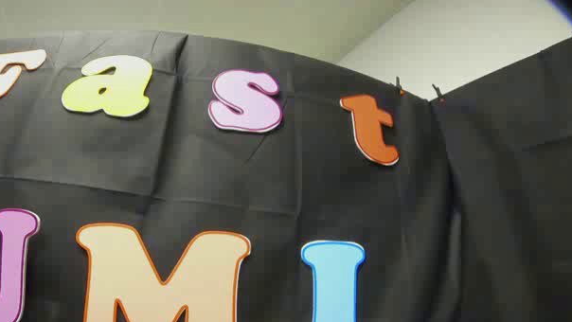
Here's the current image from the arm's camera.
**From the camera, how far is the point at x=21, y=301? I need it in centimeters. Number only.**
35.9

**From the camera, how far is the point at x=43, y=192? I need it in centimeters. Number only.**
50.5

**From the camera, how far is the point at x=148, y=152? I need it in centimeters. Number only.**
65.4

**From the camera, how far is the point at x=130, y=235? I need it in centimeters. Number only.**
54.4

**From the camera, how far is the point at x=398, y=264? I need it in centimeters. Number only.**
75.4

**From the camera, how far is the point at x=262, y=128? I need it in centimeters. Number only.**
82.3

